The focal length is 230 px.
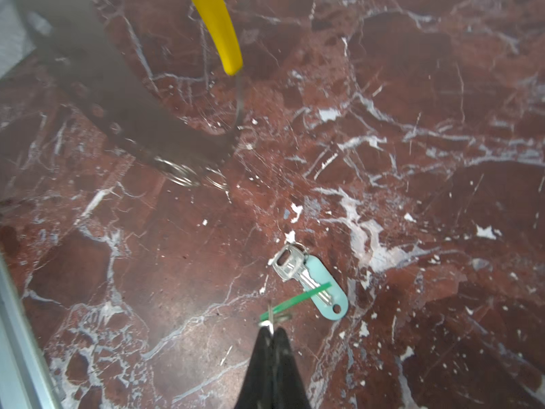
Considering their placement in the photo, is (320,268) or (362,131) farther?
(362,131)

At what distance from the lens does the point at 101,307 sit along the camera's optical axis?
0.209 m

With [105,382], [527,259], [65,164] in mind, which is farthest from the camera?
[65,164]

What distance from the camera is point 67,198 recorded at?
268 mm

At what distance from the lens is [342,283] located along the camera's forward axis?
17.6 cm

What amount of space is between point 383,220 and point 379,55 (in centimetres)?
17.5

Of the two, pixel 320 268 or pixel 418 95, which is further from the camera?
pixel 418 95

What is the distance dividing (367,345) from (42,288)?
30.9 cm

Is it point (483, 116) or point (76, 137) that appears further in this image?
point (76, 137)

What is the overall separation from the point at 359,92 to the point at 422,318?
0.645 ft

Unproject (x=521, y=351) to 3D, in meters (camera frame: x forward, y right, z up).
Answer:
(0.143, 0.153, -0.084)

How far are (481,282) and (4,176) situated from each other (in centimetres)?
53.6

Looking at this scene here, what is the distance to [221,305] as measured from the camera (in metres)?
0.188

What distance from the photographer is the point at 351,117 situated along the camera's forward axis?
0.748 feet

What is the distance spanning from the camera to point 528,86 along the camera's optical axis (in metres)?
0.203

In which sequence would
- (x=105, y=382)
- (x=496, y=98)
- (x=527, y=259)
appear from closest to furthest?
(x=527, y=259)
(x=105, y=382)
(x=496, y=98)

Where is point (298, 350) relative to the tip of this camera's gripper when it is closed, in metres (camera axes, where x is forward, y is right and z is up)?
(0.072, 0.021, -0.048)

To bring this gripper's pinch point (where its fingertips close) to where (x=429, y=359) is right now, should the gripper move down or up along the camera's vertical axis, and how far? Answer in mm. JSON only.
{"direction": "down", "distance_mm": 43}

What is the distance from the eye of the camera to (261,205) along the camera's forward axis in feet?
0.700

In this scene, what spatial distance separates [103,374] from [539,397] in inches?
11.83

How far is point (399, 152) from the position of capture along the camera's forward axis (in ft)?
0.672

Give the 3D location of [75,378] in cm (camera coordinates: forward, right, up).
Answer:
(19.0, -16.7, -13.8)

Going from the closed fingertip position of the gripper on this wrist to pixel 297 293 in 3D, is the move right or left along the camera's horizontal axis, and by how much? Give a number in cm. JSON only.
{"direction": "right", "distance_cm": 2.2}

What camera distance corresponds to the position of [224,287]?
193mm

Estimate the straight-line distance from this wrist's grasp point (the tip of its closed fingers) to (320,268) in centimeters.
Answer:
9.6

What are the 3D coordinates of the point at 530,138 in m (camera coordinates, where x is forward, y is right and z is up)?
(0.187, 0.206, 0.049)

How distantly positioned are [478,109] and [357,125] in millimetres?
100
